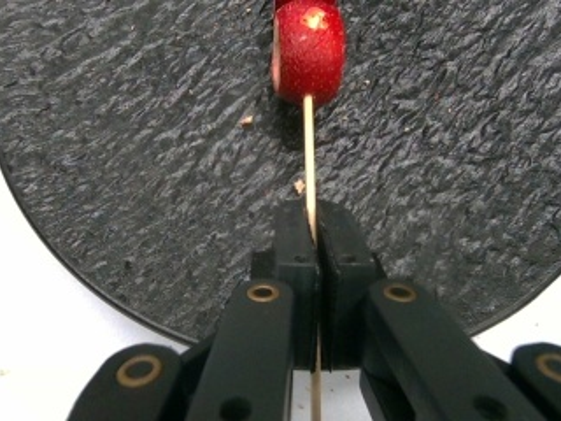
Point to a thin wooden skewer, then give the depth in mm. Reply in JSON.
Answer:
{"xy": [307, 149], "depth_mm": 98}

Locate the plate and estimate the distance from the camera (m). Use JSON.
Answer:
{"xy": [116, 132], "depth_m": 0.120}

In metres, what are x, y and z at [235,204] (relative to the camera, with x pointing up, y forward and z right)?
(0.002, 0.118, -0.014)

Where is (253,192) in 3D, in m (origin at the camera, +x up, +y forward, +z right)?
(0.006, 0.121, -0.009)

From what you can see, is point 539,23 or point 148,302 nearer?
point 148,302

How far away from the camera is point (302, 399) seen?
4.39 inches

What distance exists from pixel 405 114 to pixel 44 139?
117mm

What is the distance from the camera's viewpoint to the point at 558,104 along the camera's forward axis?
0.419 feet

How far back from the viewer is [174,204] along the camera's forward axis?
0.12 m

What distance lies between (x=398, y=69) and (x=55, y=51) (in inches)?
4.65

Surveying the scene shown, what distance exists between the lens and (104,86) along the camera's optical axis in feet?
0.41

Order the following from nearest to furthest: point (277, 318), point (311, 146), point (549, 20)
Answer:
point (277, 318), point (311, 146), point (549, 20)

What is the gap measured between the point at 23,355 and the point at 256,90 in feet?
0.37

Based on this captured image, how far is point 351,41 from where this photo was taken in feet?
0.46

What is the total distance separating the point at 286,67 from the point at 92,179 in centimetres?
6.6

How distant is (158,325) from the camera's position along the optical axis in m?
0.10

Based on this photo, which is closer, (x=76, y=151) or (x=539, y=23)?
(x=76, y=151)

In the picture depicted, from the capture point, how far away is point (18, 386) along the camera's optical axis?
112mm

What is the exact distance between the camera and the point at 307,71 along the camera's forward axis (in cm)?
9.7
